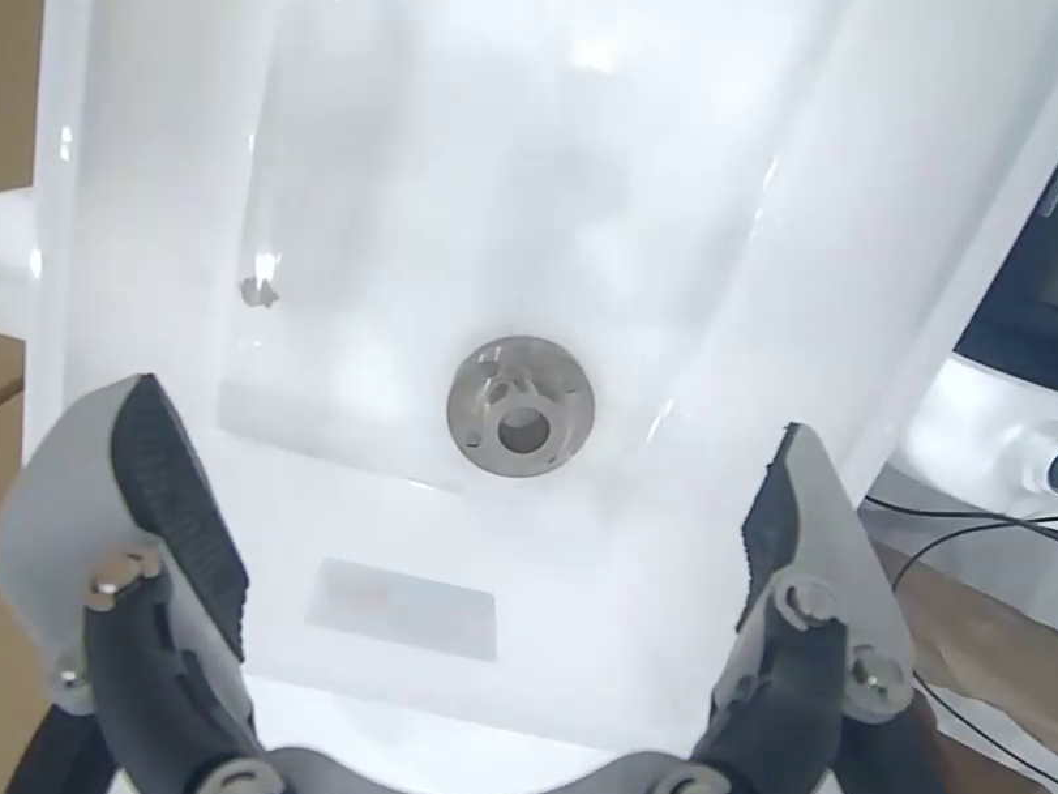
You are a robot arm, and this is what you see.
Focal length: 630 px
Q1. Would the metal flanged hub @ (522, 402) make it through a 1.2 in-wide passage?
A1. No.

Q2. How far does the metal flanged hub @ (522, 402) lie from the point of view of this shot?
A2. ~8.8 in.

